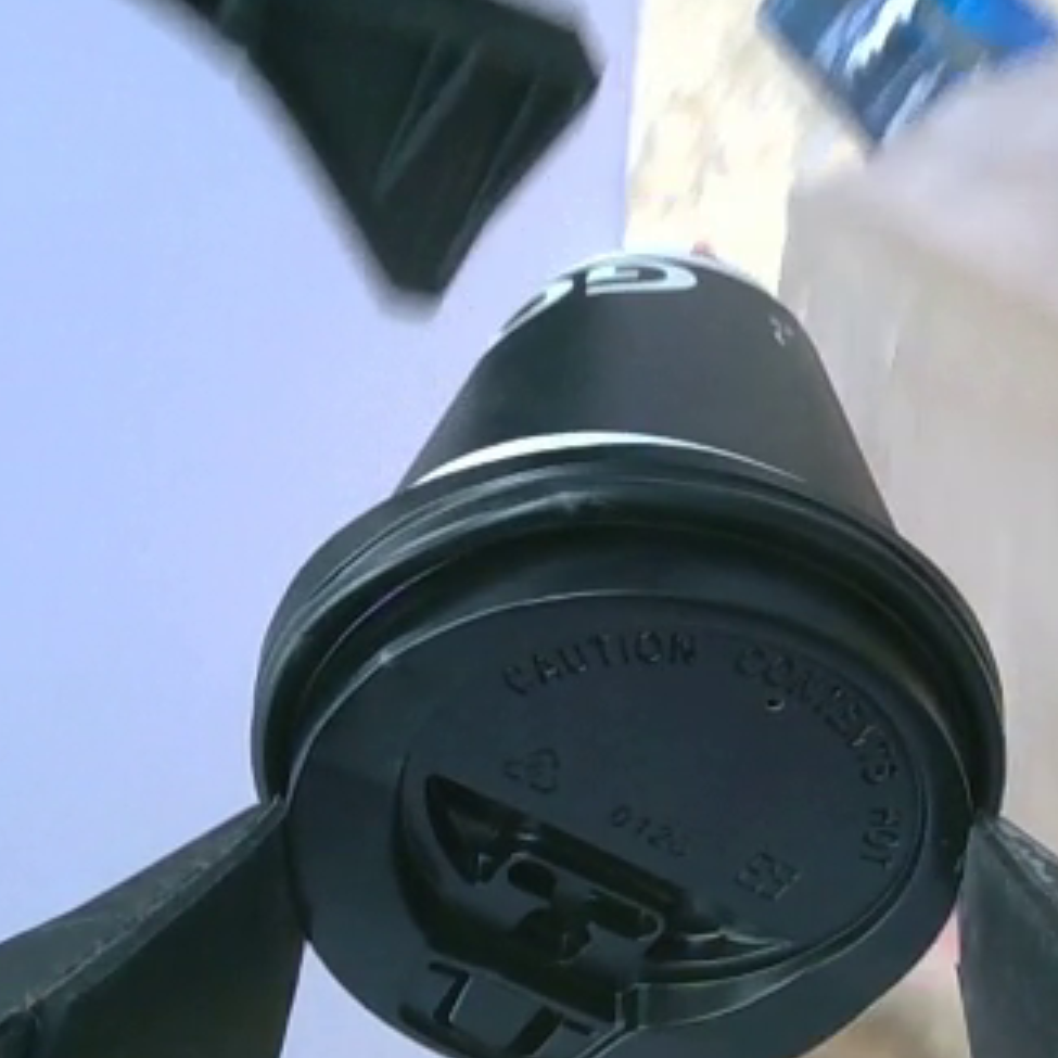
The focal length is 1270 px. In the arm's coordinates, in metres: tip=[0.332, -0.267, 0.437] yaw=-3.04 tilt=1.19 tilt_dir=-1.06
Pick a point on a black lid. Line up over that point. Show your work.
Black lid: pixel (629, 730)
Spot straight below the gripper: (627, 838)
Gap right in the picture ≈ 0.017 m
Gap up in the picture ≈ 0.010 m
Picture right, in the arm's axes = (cos(yaw), sin(yaw)) = (cos(-3.04), sin(-3.04)) = (-0.995, -0.101)
Picture up, in the arm's axes = (-sin(yaw), cos(yaw)) = (0.101, -0.995)
Move = gap right · picture right + gap up · picture up = 0.017 · (-0.995, -0.101) + 0.010 · (0.101, -0.995) = (-0.016, -0.012) m
New position = tip + move = (0.332, -0.267) + (-0.016, -0.012) = (0.316, -0.279) m
Distance to move = √((-0.016)² + (-0.012)²) = 0.02000 m
Already lined up (within 0.02 m)? 0.02000 ≥ 0.02, so no
